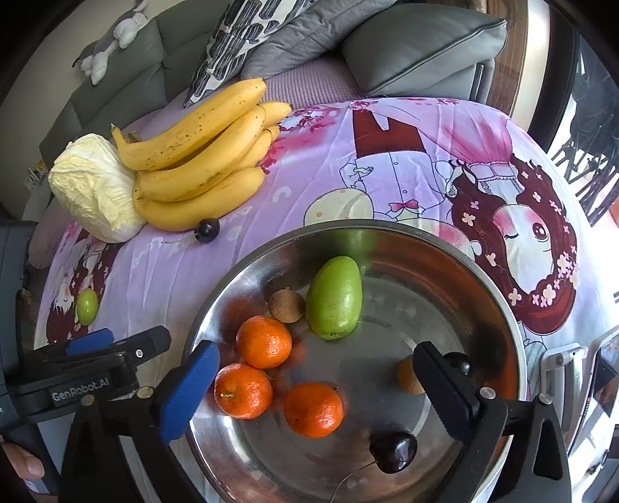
> Kindly provide the distance between the green mango @ (x=334, y=299) and the dark cherry @ (x=394, y=451). [centimetres] Roughly is fine. Answer in a sentence.
The Euclidean distance from the green mango @ (x=334, y=299) to the dark cherry @ (x=394, y=451) measures 10 centimetres.
> Figure out the length of the green mango @ (x=334, y=299). [centimetres] Roughly is fine. Answer in a sentence.
The longest side of the green mango @ (x=334, y=299) is approximately 5 centimetres.
> To pick up the green mango @ (x=334, y=299), how wide is it across? [centimetres] Roughly is fine. Answer in a sentence.
For the green mango @ (x=334, y=299), the width is 3 centimetres.
> How far off is the steel bowl @ (x=424, y=290) from whoever took this picture? [centimetres] Roughly is fine. Answer in a sentence.
The camera depth at the steel bowl @ (x=424, y=290) is 15 centimetres.
